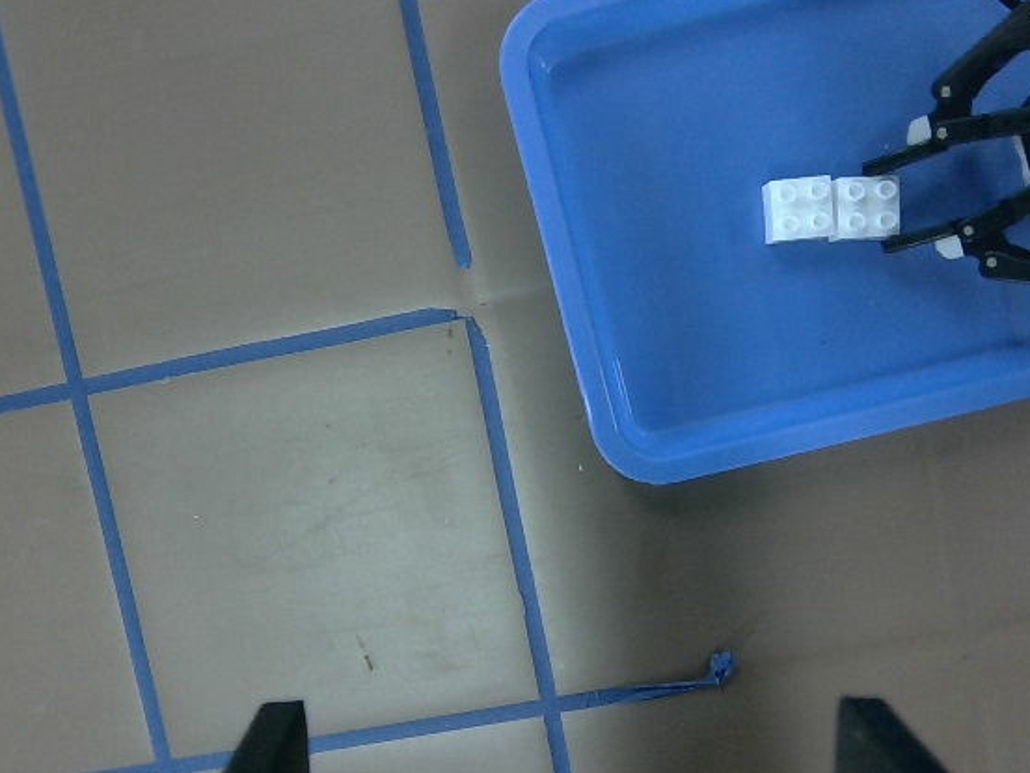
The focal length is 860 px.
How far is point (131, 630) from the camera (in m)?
0.525
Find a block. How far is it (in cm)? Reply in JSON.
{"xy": [796, 203], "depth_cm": 46.3}
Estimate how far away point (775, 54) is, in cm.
47.4
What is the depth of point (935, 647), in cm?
49.7
